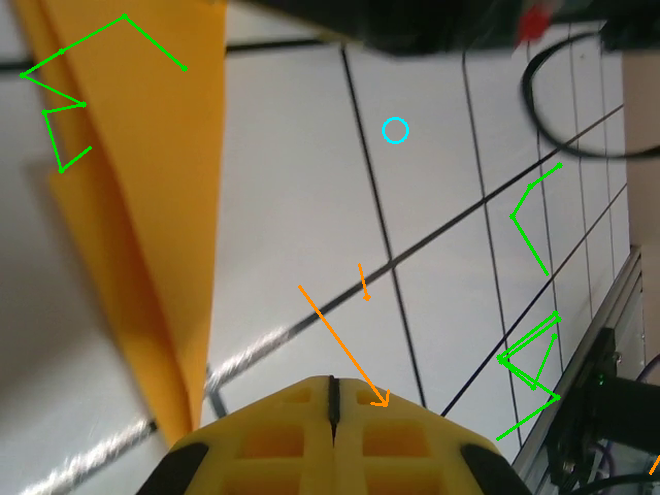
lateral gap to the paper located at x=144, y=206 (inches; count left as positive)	2
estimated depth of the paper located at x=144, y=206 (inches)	4
